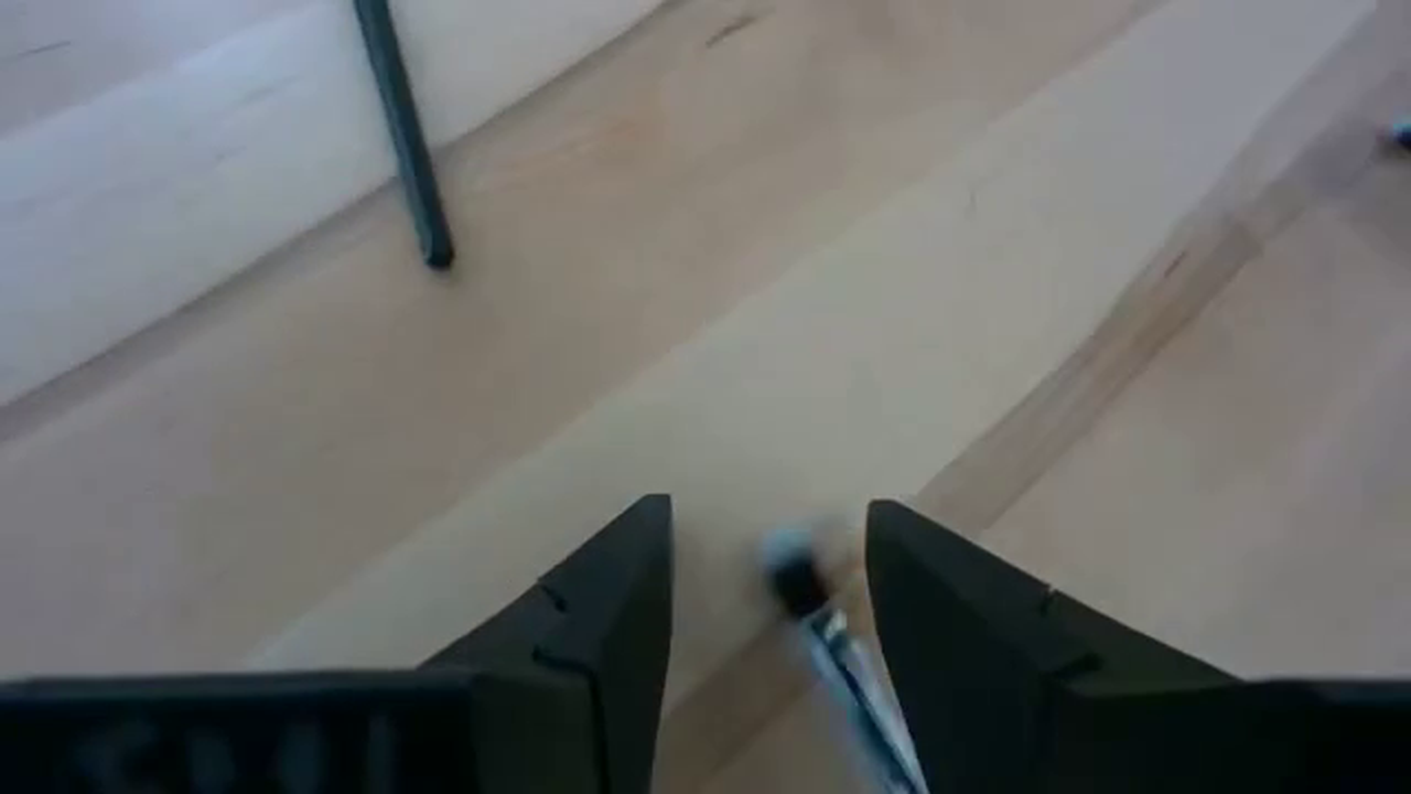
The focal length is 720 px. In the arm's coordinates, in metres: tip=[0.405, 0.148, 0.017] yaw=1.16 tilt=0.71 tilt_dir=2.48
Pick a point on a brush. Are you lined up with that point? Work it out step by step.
Brush: pixel (827, 649)
Going straight down, the gripper lands at: (768, 533)
Gap right in the image ~ 0.010 m
Gap up in the image ~ -0.018 m
Image right, in the arm's axes = (cos(yaw), sin(yaw)) = (cos(1.16), sin(1.16)) = (0.399, 0.917)
Image up, in the arm's axes = (-sin(yaw), cos(yaw)) = (-0.917, 0.399)
Move = gap right * image right + gap up * image up = 0.010 * (0.399, 0.917) + (-0.018) * (-0.917, 0.399) = (0.020, 0.002) m
New position = tip + move = (0.405, 0.148) + (0.020, 0.002) = (0.425, 0.150) m
Distance to move = sqrt(0.020**2 + 0.002**2) = 0.02010 m
Lined up (within 0.02 m)? 0.02010 >= 0.02, so no
